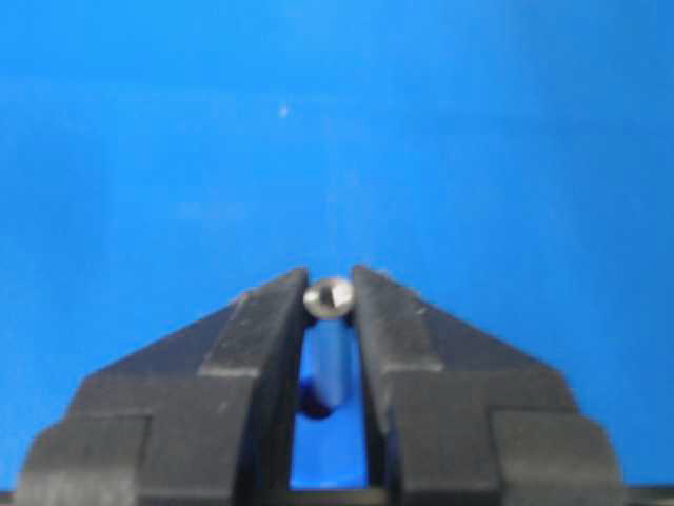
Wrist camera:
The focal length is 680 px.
[request] What's the front-to-back distance from the spot at pixel (115, 403) to the spot at pixel (409, 30), relative to the camera?
(1) 270 millimetres
(2) 447 millimetres
(3) 164 millimetres
[reply] 1
[request] What's the depth to the spot at pixel (650, 194)?
(1) 74 millimetres
(2) 153 millimetres
(3) 316 millimetres
[reply] 3
[request] depth of the spot at pixel (198, 115)
(1) 212 millimetres
(2) 601 millimetres
(3) 300 millimetres
(4) 425 millimetres
[reply] 3
[request] In this picture, how far from the camera is the spot at pixel (245, 131)?
(1) 947 millimetres
(2) 533 millimetres
(3) 1684 millimetres
(4) 300 millimetres
[reply] 4
[request] Distance of the spot at pixel (602, 27) from the lens?
(1) 524 millimetres
(2) 372 millimetres
[reply] 2
[request] In this picture, how far from the camera is the spot at pixel (455, 297)?
(1) 848 millimetres
(2) 272 millimetres
(3) 480 millimetres
(4) 1495 millimetres
[reply] 2
[request] Find the distance between the spot at pixel (245, 131) and the spot at pixel (198, 115). Measure in millimeters.
[reply] 22 millimetres.
